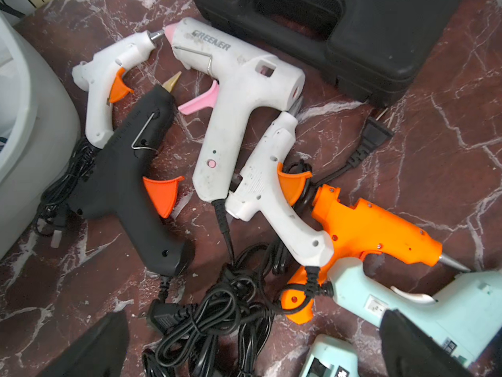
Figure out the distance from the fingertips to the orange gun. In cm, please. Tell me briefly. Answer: roughly 15.7 cm
